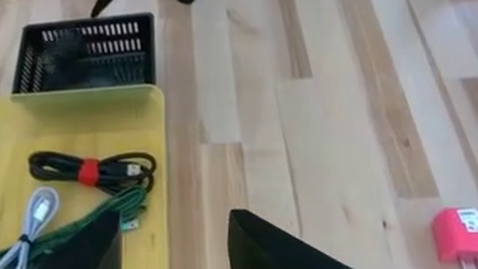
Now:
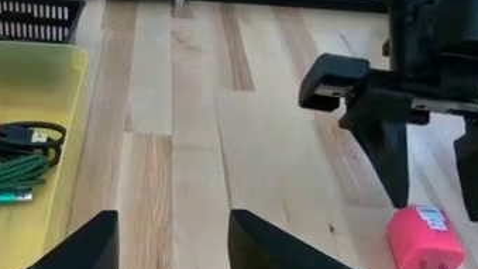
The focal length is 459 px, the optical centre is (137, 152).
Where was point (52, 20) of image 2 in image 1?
[124, 35]
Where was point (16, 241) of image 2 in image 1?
[135, 264]
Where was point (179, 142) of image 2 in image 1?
[249, 148]
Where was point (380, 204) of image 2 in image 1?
[429, 194]
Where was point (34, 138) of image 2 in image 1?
[130, 171]
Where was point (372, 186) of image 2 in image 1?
[423, 174]
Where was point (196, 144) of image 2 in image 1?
[264, 148]
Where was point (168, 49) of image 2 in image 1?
[226, 36]
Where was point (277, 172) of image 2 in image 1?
[336, 170]
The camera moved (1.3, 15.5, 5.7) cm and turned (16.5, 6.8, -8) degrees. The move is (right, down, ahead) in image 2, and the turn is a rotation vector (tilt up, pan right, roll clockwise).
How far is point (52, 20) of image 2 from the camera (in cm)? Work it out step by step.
In image 1: (124, 35)
Lens distortion: small
With the camera's turn undone = (124, 35) rotated by (-16.5, -6.8, 8) degrees = (77, 165)
Disparity in y = 165 - 20 = 145 px
Pixels from centre = 165 - 152 = 13 px
Depth = (focal length * move down - pixels from centre * move ahead) / disparity = (459 * 15.5 - 13 * 5.7) / 145 = (7114.5 - 74.1) / 145 = 7040.4 / 145 = 48.6 cm
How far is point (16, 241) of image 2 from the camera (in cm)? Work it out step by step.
In image 1: (135, 264)
Lens distortion: small
With the camera's turn undone = (135, 264) rotated by (-16.5, -6.8, 8) degrees = (48, 415)
Disparity in y = 415 - 241 = 174 px
Pixels from centre = 415 - 152 = 263 px
Depth = (focal length * move down - pixels from centre * move ahead) / disparity = (459 * 15.5 - 263 * 5.7) / 174 = (7114.5 - 1499.1) / 174 = 5615.4 / 174 = 32.3 cm
